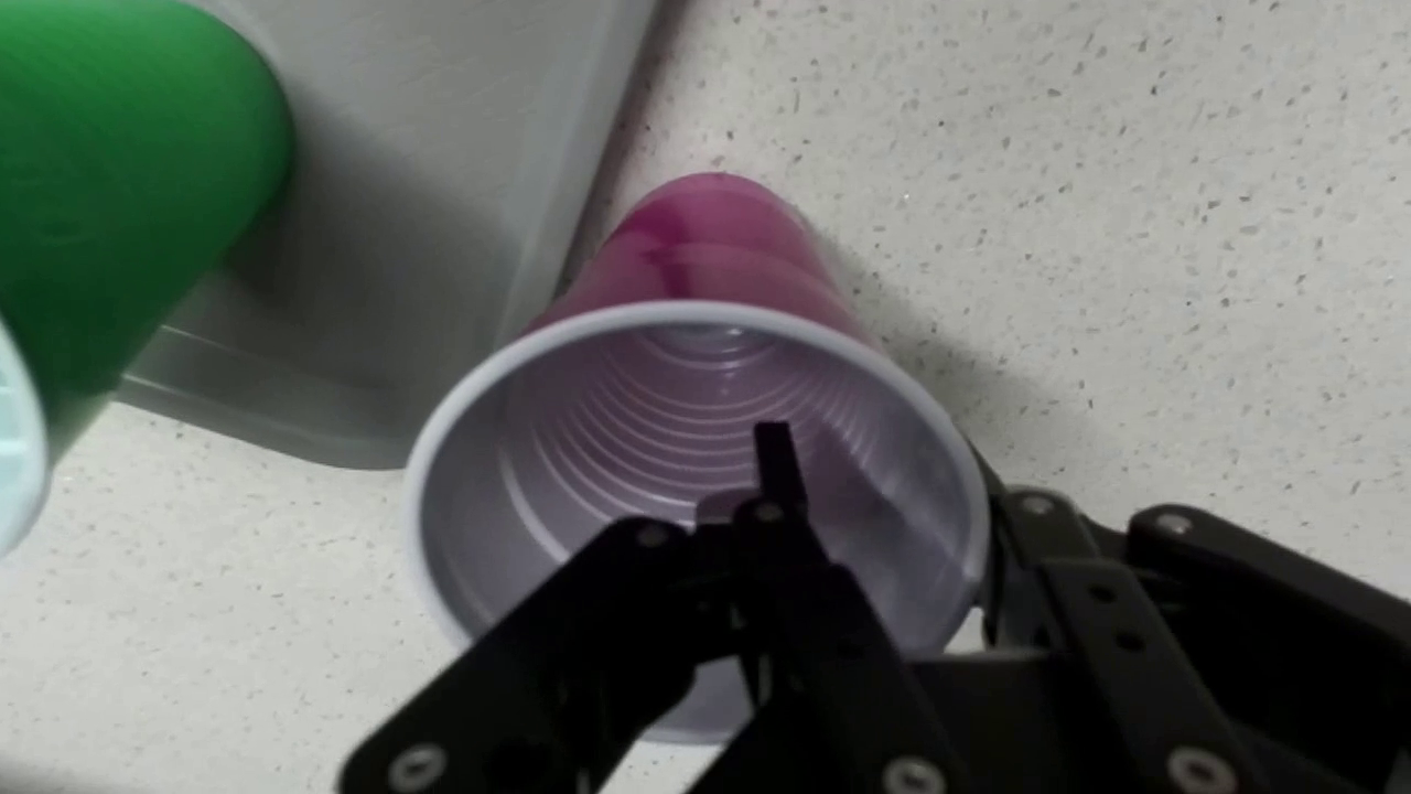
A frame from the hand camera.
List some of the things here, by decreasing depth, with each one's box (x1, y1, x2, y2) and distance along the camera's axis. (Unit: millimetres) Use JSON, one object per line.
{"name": "gray plastic tray", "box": [119, 0, 657, 468], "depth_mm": 211}
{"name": "green plastic cup", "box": [0, 0, 293, 554], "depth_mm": 144}

